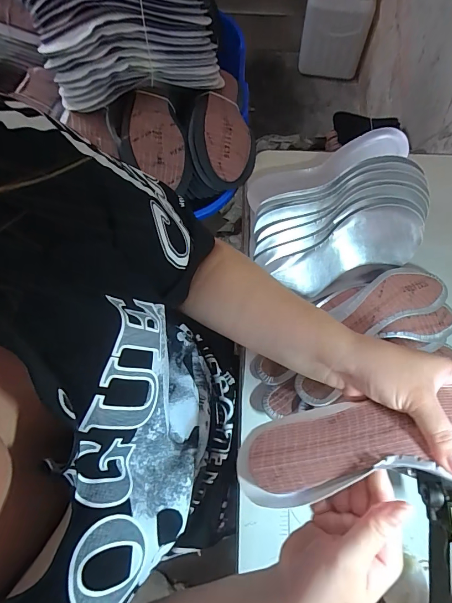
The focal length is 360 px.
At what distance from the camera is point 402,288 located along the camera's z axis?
45.2cm

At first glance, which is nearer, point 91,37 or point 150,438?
point 150,438

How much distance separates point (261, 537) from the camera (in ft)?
1.44

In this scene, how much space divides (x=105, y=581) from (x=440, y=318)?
0.45 meters

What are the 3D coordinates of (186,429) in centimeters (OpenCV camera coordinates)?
(-3.5, 12.5, 34.9)

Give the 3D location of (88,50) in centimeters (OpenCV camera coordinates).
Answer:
(-18.0, -33.9, 50.9)

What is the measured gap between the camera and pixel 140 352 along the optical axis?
272 mm

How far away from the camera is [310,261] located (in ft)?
1.68

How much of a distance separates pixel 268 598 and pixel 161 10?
0.71 metres

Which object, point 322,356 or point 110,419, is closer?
point 110,419

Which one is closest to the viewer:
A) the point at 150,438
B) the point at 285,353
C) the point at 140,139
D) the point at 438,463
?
the point at 438,463

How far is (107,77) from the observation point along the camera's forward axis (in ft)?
1.74

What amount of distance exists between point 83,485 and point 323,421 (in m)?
0.19

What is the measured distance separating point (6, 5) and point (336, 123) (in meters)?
0.87

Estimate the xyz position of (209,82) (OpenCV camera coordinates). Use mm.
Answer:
(-22, -357, 597)

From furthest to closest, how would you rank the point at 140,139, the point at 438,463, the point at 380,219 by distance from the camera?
the point at 140,139 → the point at 380,219 → the point at 438,463

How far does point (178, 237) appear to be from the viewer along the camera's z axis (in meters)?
0.36

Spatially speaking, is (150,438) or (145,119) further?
(145,119)

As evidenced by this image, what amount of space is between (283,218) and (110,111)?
1.034 ft

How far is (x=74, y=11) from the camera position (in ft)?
1.67

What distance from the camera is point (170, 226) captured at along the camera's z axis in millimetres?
349

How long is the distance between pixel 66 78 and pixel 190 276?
38.6 centimetres

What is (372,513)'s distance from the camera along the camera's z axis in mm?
242
